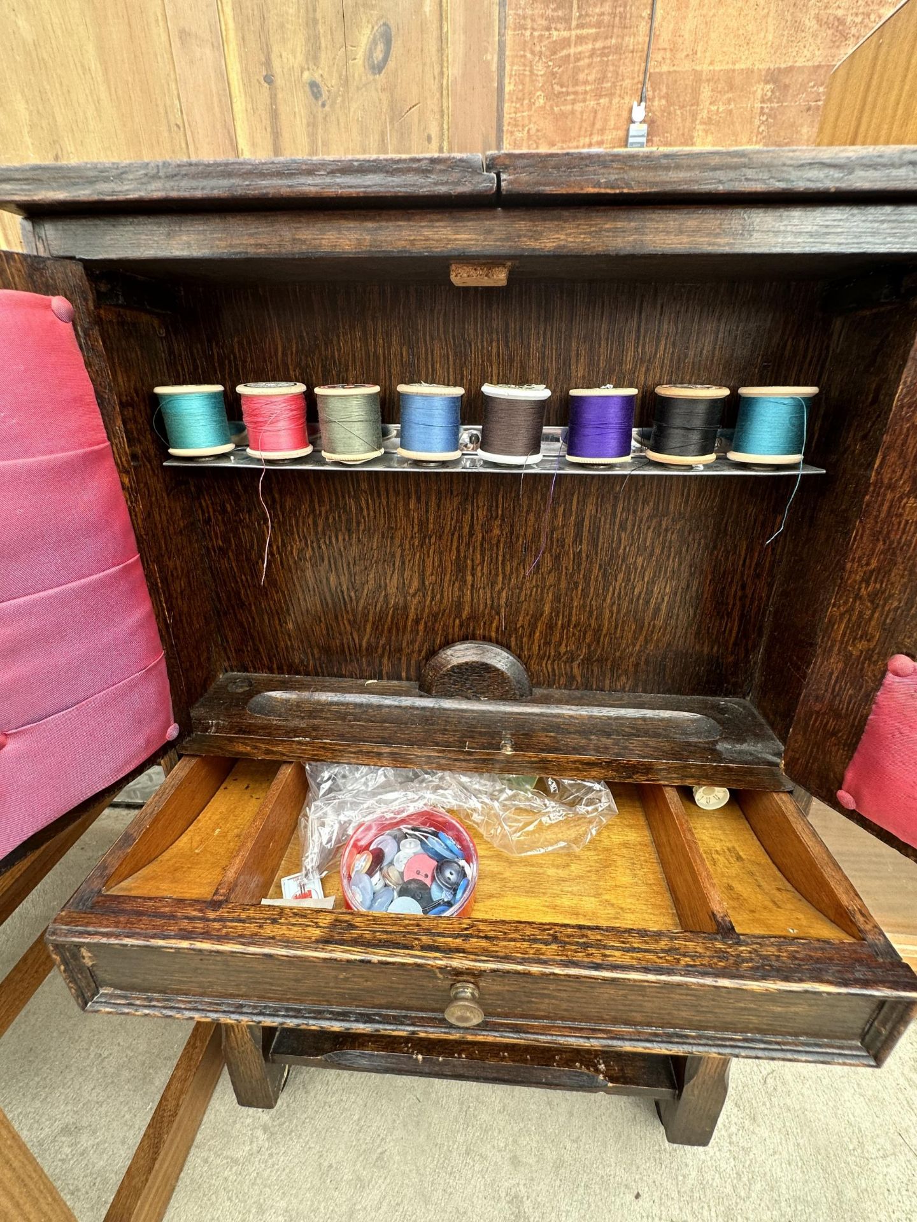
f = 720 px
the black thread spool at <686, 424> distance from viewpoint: 11.5 in
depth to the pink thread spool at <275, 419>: 11.9 in
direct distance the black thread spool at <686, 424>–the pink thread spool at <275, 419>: 6.7 in
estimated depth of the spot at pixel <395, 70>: 13.9 in
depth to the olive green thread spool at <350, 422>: 11.9 in
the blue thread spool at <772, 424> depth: 11.5 in
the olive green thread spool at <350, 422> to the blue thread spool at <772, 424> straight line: 6.8 in
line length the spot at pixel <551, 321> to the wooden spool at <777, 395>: 3.9 in
